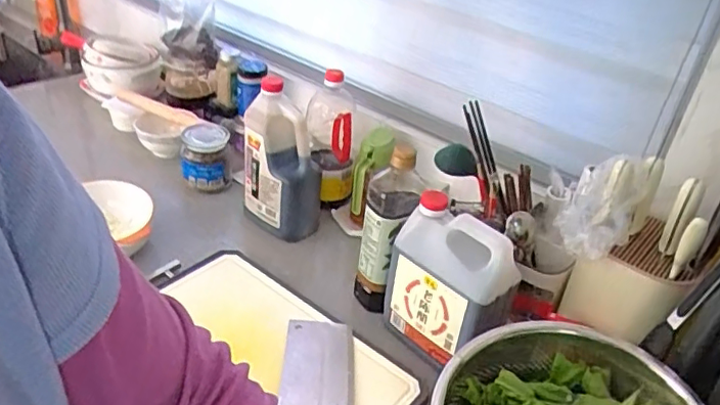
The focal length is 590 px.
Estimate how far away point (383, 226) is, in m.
0.848
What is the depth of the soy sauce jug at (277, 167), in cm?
103.0
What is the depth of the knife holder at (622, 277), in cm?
77.7
